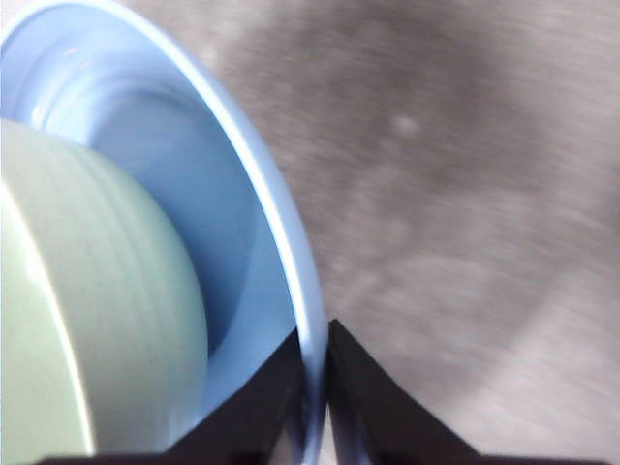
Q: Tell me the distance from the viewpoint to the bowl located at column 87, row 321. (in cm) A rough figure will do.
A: 10 centimeters.
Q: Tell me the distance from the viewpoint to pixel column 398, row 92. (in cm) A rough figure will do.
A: 18 centimeters.
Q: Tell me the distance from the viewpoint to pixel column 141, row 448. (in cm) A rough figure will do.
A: 10 centimeters.
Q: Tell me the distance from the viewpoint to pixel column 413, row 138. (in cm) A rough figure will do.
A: 18 centimeters.
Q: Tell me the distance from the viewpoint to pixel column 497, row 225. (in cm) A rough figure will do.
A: 16 centimeters.
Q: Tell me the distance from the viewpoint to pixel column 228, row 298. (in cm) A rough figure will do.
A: 14 centimeters.
